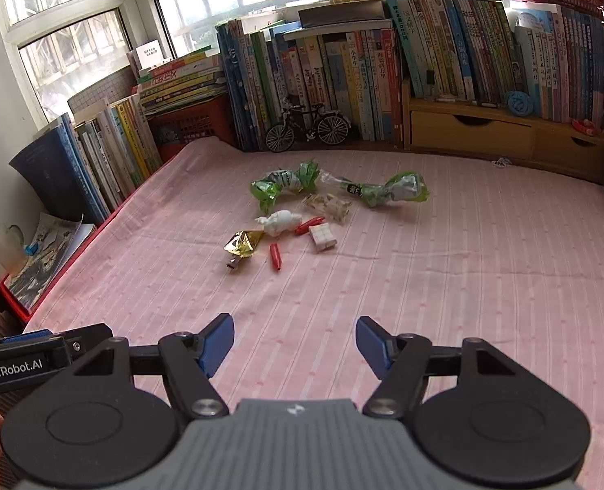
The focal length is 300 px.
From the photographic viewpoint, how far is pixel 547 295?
0.264 metres

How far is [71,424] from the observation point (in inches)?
1.55

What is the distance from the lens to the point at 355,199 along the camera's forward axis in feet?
1.478

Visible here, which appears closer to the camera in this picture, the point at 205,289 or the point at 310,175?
the point at 205,289

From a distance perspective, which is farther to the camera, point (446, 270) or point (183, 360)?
point (446, 270)

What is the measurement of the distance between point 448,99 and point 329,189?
0.959 feet

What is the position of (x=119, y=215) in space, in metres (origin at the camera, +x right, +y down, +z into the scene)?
(-0.333, -0.055, 0.484)

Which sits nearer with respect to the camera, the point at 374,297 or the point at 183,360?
the point at 183,360

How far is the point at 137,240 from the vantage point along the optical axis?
1.597 ft

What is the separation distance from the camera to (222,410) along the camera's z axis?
5.6 cm

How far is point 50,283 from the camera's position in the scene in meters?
0.387

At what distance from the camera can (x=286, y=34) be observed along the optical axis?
1.567 feet

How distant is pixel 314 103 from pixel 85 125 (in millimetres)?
479

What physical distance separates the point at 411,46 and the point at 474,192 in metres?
0.292

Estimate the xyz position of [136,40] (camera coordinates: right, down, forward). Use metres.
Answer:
(-0.519, -0.651, 0.690)

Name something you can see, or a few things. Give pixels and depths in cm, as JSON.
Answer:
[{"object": "trash", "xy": [332, 206], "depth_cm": 41.8}, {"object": "gold wrapper", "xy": [242, 243], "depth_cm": 38.6}]

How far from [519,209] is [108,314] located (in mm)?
626

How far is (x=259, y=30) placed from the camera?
48.6cm
